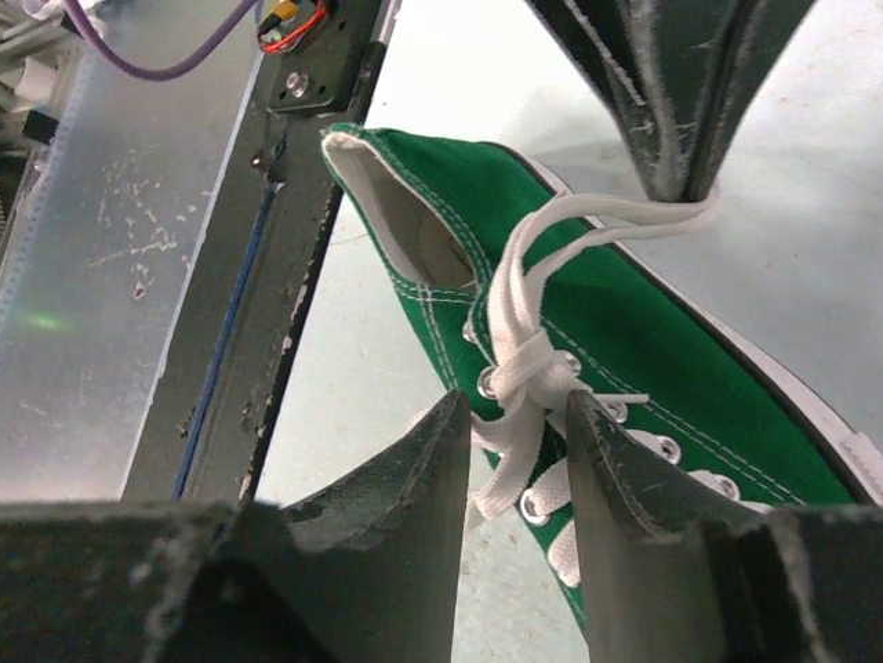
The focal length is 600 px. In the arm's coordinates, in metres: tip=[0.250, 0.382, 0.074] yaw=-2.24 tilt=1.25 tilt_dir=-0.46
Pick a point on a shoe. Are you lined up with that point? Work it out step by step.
Shoe: at (502, 330)
Where the gripper would land if lowered vertically: (520, 405)
Gap right in the image ≈ -0.003 m
Gap up in the image ≈ 0.020 m
Image right, in the arm's axes = (cos(yaw), sin(yaw)) = (cos(-2.24), sin(-2.24)) = (-0.620, -0.784)
Image up, in the arm's axes = (-sin(yaw), cos(yaw)) = (0.784, -0.620)
Move = gap right * image right + gap up * image up = -0.003 * (-0.620, -0.784) + 0.020 * (0.784, -0.620) = (0.018, -0.010) m
New position = tip + move = (0.250, 0.382) + (0.018, -0.010) = (0.268, 0.372) m
Length of the move = sqrt(0.018^2 + (-0.010)^2) = 0.021 m
Lined up (within 0.02 m)? 0.021 >= 0.02, so no
